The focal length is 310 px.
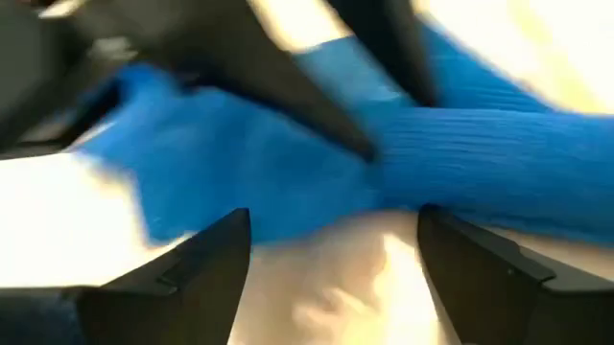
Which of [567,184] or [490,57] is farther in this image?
[490,57]

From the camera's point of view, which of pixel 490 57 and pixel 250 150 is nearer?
pixel 250 150

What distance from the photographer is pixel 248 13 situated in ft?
0.244

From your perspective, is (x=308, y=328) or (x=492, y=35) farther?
(x=492, y=35)

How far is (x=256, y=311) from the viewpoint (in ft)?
0.348

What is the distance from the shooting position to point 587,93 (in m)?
0.132

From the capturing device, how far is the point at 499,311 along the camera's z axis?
67mm

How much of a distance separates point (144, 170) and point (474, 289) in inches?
5.44

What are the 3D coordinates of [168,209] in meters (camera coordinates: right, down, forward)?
(-0.060, 0.017, 0.135)

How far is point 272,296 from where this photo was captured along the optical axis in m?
0.108

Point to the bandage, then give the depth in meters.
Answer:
(460,168), 0.094 meters

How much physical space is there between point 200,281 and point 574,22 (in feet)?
0.697

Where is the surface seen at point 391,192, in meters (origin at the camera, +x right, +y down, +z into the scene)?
(0.030, 0.008, 0.107)

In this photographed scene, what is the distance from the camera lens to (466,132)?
0.308 feet

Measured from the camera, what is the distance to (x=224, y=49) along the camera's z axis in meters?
0.077

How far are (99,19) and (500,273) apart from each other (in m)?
0.109

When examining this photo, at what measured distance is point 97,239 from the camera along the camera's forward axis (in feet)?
0.441

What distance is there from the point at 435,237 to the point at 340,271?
3.5 cm
